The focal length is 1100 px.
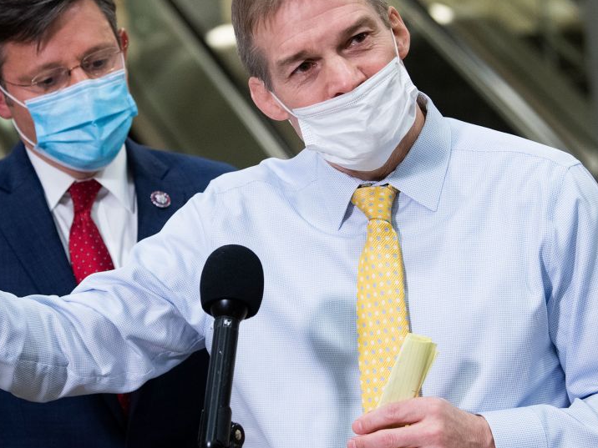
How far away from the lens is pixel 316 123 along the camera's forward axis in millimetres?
1992

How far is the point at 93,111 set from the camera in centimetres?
261

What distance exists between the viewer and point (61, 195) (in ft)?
8.87

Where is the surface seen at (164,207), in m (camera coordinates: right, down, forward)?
(-0.33, -0.04, 2.68)

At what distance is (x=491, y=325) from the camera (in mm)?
1814

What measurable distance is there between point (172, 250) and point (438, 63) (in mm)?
5602

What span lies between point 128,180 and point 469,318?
3.96 feet

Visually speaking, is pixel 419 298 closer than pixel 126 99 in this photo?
Yes

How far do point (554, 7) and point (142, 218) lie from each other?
7092mm

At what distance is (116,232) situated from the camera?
8.78 feet

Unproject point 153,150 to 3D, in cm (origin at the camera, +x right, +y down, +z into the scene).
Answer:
(-38, -19, 289)

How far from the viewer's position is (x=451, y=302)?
1.85 meters

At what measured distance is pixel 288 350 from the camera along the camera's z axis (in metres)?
1.95

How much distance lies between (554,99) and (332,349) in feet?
22.7

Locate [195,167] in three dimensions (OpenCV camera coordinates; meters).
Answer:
(-0.27, -0.15, 2.84)

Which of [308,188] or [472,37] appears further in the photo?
[472,37]

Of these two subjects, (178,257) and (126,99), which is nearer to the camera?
(178,257)

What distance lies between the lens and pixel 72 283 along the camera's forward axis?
2526mm

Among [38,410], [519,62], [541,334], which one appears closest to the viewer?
[541,334]

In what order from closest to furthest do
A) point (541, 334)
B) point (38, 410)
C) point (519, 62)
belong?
1. point (541, 334)
2. point (38, 410)
3. point (519, 62)

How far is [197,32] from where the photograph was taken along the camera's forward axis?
6.19 meters

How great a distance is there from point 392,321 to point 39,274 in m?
1.02

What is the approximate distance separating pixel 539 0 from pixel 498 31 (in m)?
0.51
